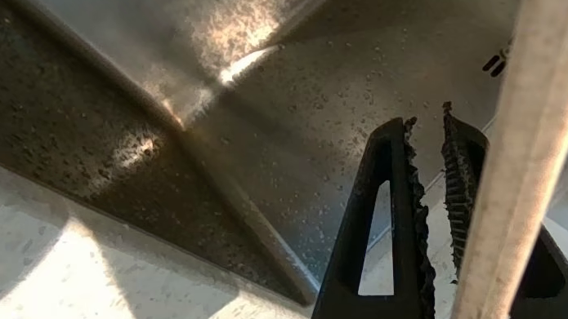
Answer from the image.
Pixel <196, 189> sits 37 centimetres from the camera.
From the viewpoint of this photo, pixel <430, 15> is 44 centimetres away.
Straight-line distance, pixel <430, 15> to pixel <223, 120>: 20 centimetres.
